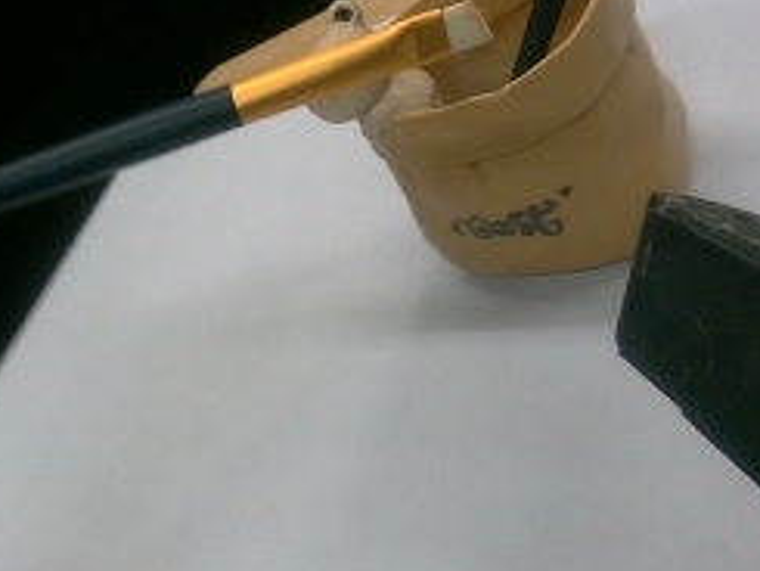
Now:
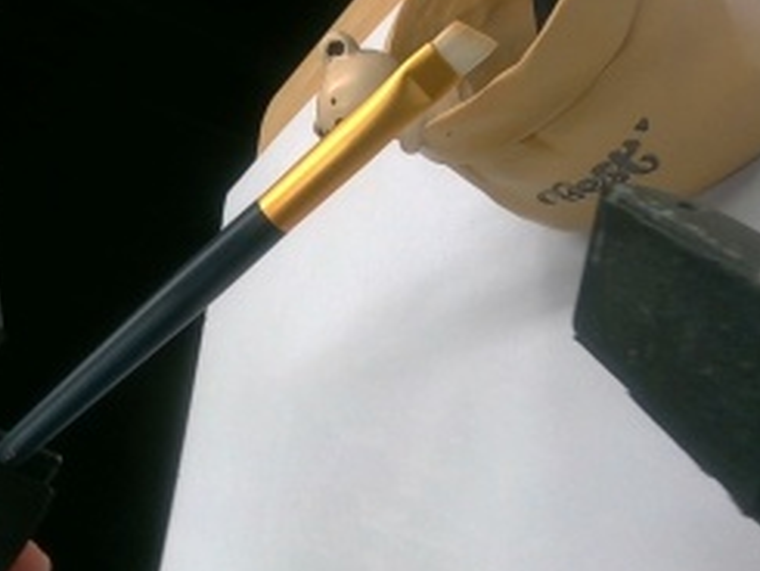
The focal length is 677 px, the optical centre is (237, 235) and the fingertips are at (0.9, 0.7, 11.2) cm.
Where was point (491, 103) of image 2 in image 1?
[457, 118]
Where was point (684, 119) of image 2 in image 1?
[596, 201]
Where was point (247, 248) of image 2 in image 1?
[200, 124]
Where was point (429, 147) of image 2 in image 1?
[383, 139]
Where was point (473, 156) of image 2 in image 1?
[416, 162]
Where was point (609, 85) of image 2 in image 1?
[556, 144]
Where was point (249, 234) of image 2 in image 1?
[209, 111]
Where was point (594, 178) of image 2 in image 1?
[506, 222]
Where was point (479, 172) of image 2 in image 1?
[413, 179]
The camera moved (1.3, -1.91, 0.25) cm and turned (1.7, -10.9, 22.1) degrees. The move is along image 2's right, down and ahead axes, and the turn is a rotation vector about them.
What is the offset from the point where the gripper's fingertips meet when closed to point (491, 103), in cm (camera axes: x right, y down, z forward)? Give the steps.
Match in image 1: (457, 118)
Lens distortion: small
With the camera's turn undone = (457, 118) rotated by (-1.7, 10.9, -22.1) degrees = (542, 25)
Parallax in y = 25 - 103 = -78 px
Pixels from centre = 25 - 235 = -210 px
Depth = (focal length * move down - pixels from centre * move ahead) / parallax = (677 * (-1.91) - (-210) * 0.25) / (-78) = (-1293.07 - (-52.5)) / (-78) = -1240.57 / (-78) = 15.9 cm
Right of the camera = (x - centre x) * depth / focal length = (491 - 237) * 15.9 / 677 = 6.0 cm
Down from the camera = (y - centre y) * depth / focal length = (103 - 235) * 15.9 / 677 = -3.1 cm
Offset = (right, down, depth) - fingertips = (6.0, -3.1, 15.9) - (0.9, 0.7, 11.2) = (5.1, -3.8, 4.7) cm
Between the fingers? no
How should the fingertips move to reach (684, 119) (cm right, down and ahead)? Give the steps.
Match in image 1: (596, 201)
Lens distortion: small
With the camera's turn undone = (596, 201) rotated by (-1.7, 10.9, -22.1) degrees = (734, 42)
Parallax in y = 42 - 119 = -77 px
Pixels from centre = 42 - 235 = -193 px
Depth = (focal length * move down - pixels from centre * move ahead) / parallax = (677 * (-1.91) - (-193) * 0.25) / (-77) = (-1293.07 - (-48.25)) / (-77) = -1244.82 / (-77) = 16.2 cm
Right of the camera = (x - centre x) * depth / focal length = (684 - 237) * 16.2 / 677 = 10.7 cm
Down from the camera = (y - centre y) * depth / focal length = (119 - 235) * 16.2 / 677 = -2.8 cm
Offset = (right, down, depth) - fingertips = (10.7, -2.8, 16.2) - (0.9, 0.7, 11.2) = (9.8, -3.5, 5.0) cm
Between the fingers? no
